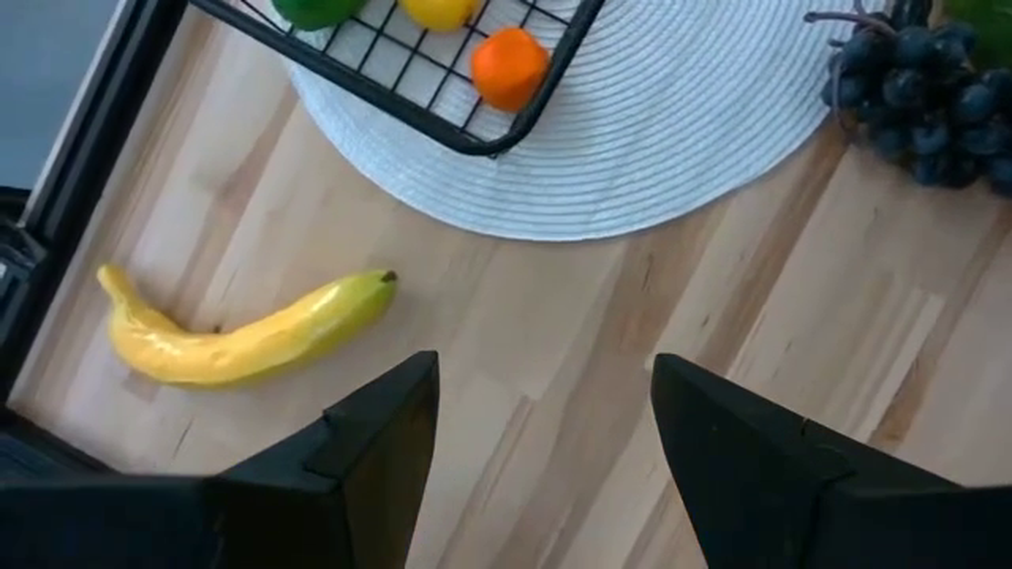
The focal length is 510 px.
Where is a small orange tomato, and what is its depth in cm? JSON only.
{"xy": [511, 56], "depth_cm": 27.5}
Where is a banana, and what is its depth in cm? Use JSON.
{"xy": [192, 361], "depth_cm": 29.5}
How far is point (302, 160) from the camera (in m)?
0.322
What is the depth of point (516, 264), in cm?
31.0
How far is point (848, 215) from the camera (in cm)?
29.1
